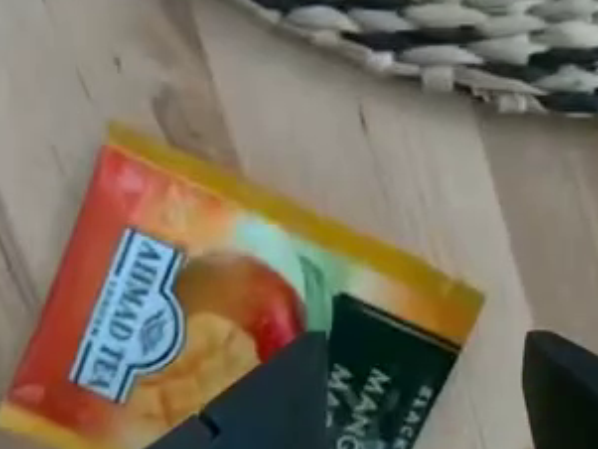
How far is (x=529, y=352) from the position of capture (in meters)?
0.098

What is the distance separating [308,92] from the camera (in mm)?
118

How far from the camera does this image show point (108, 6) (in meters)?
0.125

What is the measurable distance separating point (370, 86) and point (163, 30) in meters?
0.039

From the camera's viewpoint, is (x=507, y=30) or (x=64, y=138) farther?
(x=64, y=138)

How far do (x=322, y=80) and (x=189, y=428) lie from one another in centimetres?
6.8

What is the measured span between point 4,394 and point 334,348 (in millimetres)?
67

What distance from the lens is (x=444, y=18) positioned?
0.105 m

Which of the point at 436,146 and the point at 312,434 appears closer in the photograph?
the point at 312,434

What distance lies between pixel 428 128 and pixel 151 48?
0.053 meters

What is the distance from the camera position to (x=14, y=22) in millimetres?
128

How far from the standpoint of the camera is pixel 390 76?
11.5 cm

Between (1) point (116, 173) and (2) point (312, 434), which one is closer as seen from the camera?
(2) point (312, 434)

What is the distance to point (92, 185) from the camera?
124 mm

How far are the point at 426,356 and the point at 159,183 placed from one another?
0.057 metres

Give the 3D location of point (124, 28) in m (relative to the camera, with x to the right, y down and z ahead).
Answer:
(-0.032, -0.036, 0.124)

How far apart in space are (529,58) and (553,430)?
0.059 meters

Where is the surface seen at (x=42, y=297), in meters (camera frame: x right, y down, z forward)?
(-0.049, 0.014, 0.131)

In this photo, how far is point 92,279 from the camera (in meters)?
0.125

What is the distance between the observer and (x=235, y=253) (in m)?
0.119

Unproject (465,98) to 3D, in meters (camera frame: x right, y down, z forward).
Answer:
(0.030, -0.022, 0.112)
